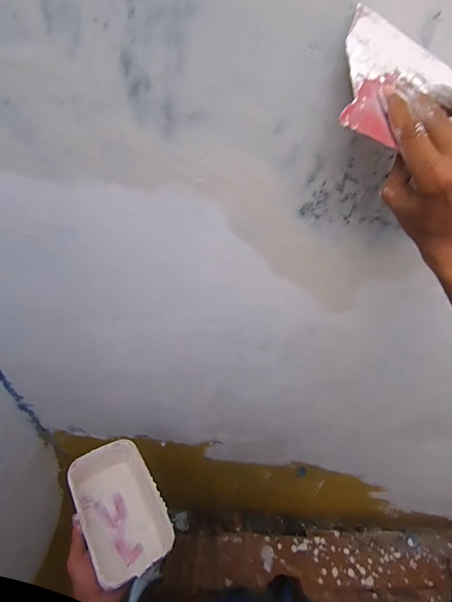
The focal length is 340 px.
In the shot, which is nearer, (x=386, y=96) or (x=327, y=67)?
(x=386, y=96)

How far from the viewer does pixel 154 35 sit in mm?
287

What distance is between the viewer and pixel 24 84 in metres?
0.319

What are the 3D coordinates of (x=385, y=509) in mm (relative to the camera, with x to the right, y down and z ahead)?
(636, 829, 1334)

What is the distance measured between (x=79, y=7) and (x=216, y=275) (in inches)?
11.72

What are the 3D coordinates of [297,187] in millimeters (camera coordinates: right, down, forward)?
(81, -129, 381)

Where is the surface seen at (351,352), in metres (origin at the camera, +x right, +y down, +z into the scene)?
(0.231, 0.095, 0.616)

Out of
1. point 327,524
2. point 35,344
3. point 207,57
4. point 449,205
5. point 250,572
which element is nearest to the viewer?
point 449,205

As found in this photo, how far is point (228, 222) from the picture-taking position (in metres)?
0.415

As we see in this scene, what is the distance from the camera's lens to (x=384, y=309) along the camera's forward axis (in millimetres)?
530

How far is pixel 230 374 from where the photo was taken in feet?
2.171

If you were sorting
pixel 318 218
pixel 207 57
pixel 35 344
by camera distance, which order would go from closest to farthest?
pixel 207 57 < pixel 318 218 < pixel 35 344

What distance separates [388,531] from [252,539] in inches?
24.21

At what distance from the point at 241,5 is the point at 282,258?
264 millimetres

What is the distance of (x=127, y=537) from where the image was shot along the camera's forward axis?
54.1 centimetres

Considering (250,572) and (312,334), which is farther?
(250,572)

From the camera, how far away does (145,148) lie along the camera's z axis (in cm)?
35.7

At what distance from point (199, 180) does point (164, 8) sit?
0.148 metres

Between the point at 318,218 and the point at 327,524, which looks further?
the point at 327,524

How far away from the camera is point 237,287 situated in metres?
0.482

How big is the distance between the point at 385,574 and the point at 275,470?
0.843 meters

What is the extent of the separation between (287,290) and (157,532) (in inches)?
17.45

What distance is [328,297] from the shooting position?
0.506 m
